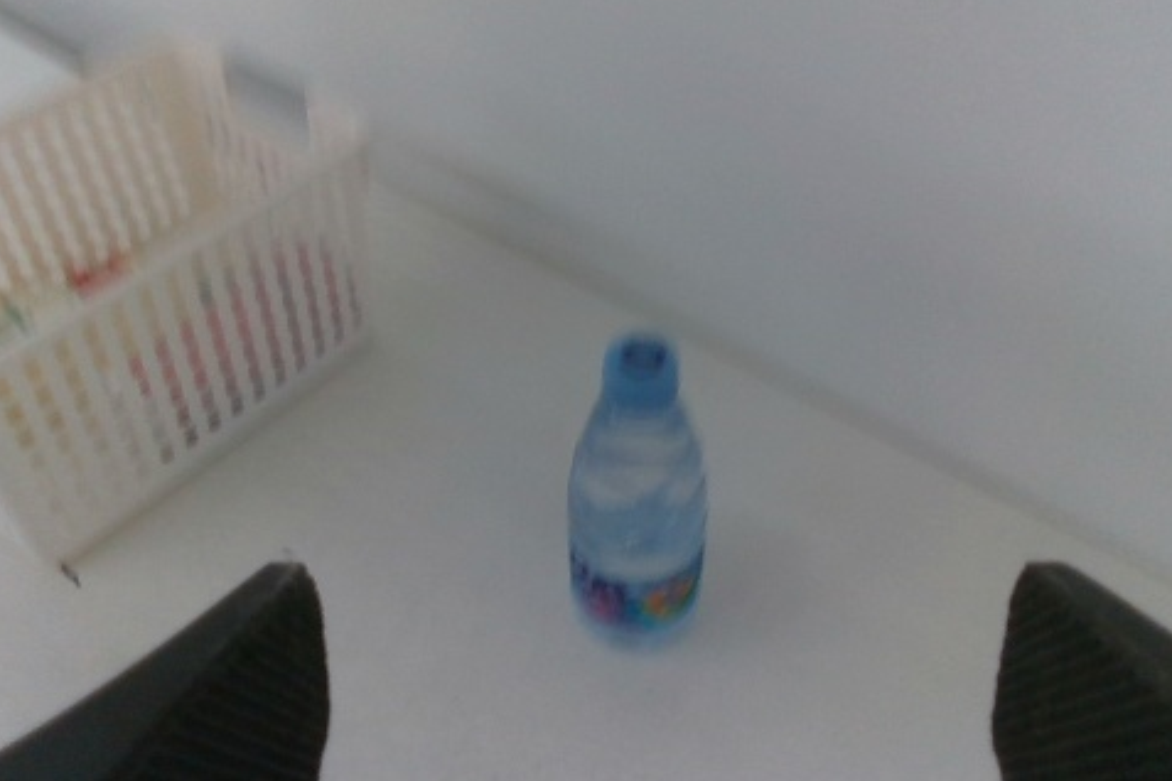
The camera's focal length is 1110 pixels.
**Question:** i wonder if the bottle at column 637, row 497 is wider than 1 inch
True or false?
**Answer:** true

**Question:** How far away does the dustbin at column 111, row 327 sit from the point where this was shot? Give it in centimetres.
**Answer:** Depth: 52.2 centimetres.

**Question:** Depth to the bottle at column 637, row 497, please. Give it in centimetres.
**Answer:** About 47.2 centimetres.

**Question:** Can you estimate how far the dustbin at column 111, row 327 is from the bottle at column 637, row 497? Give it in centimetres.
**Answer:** My estimate is 26.0 centimetres.

